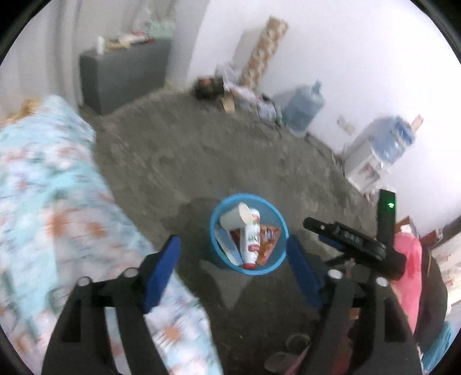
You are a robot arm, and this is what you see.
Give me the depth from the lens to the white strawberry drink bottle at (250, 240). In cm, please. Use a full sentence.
The white strawberry drink bottle at (250, 240) appears at a camera distance of 55.9 cm.
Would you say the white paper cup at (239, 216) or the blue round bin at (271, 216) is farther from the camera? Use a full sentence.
When the white paper cup at (239, 216) and the blue round bin at (271, 216) are compared by camera distance, the farther is the blue round bin.
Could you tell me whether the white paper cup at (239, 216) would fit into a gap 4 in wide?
Yes.
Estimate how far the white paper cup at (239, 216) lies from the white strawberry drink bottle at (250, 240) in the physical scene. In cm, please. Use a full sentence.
The 3D distance between the white strawberry drink bottle at (250, 240) and the white paper cup at (239, 216) comes to 9.3 cm.
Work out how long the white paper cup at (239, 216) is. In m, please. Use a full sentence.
A ruler laid along the white paper cup at (239, 216) would read about 0.106 m.
